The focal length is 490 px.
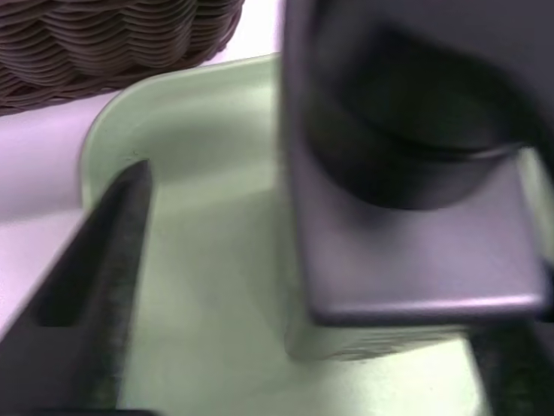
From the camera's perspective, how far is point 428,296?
6.8cm

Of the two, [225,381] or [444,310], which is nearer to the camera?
[444,310]

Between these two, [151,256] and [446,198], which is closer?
[446,198]

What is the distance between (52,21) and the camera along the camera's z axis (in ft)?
0.414

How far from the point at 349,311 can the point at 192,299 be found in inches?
4.25

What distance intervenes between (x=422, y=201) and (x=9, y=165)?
0.172 meters

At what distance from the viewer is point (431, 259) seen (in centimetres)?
7.0

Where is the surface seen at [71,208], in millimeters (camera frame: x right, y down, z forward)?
(-78, 0, 179)

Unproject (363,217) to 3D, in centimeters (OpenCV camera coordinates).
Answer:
(1.2, 0.1, 7.2)

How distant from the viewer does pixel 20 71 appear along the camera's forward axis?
0.159 m

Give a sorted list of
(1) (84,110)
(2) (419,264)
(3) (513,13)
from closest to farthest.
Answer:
(3) (513,13) < (2) (419,264) < (1) (84,110)

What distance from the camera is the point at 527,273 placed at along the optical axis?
70 mm

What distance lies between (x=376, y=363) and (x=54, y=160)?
141 mm

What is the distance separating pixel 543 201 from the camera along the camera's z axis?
0.178 m

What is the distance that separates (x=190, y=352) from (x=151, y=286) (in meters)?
0.027

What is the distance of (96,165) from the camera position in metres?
0.176

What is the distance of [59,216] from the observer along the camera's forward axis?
0.585 ft

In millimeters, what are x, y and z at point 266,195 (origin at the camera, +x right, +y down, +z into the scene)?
(-4, -5, 180)

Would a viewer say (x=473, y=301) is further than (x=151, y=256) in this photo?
No

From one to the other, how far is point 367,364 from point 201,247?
6.8cm

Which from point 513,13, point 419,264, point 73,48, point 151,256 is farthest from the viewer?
point 151,256

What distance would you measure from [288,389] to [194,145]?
0.310 ft

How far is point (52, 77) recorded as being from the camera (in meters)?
0.167
